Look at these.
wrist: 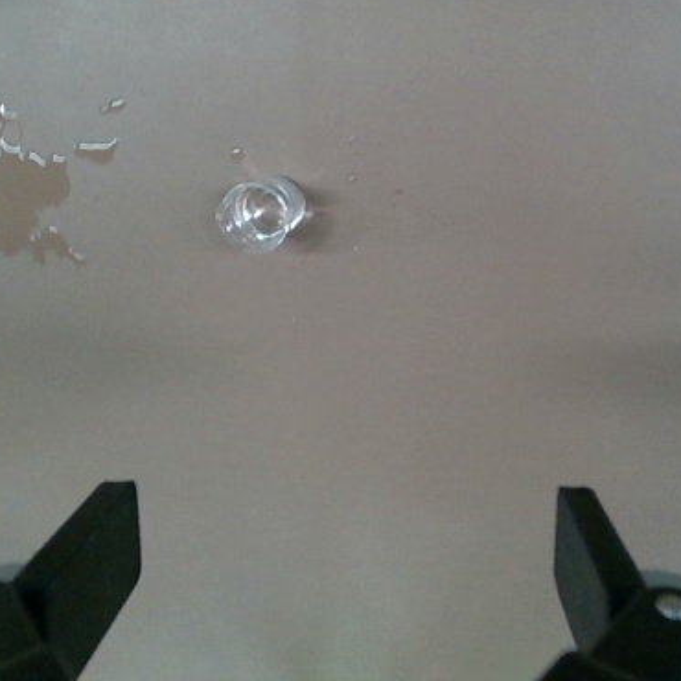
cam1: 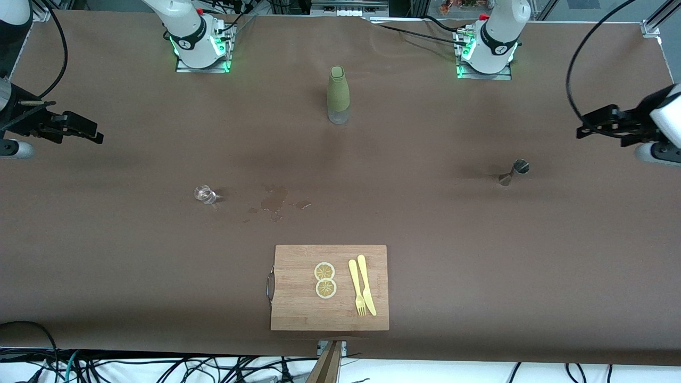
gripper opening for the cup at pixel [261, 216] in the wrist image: 7 centimetres.
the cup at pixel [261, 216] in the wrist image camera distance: 54 centimetres.
